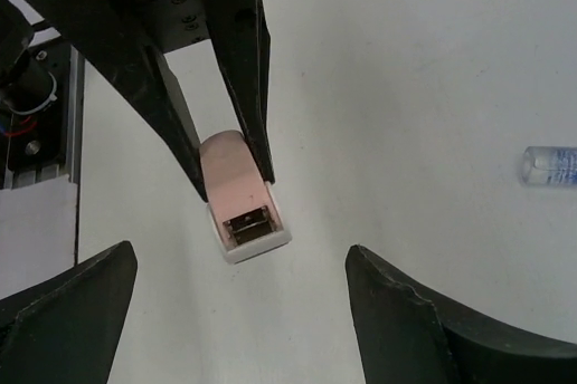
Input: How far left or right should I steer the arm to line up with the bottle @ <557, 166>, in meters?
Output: 0.251 m to the right
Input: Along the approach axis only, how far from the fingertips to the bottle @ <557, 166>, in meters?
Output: 0.171 m
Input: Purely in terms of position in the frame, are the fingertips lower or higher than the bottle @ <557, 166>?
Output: lower
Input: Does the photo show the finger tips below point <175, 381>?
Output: no
